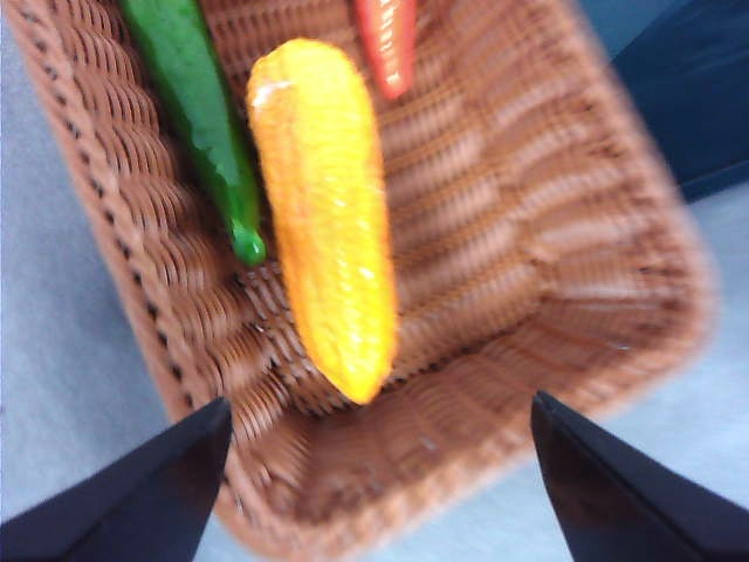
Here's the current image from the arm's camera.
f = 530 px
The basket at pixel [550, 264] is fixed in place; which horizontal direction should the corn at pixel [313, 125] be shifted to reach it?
right
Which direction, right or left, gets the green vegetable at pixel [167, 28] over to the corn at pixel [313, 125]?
right
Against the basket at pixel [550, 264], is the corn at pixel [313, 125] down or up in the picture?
up
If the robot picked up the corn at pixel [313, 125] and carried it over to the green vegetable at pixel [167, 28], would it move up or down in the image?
up
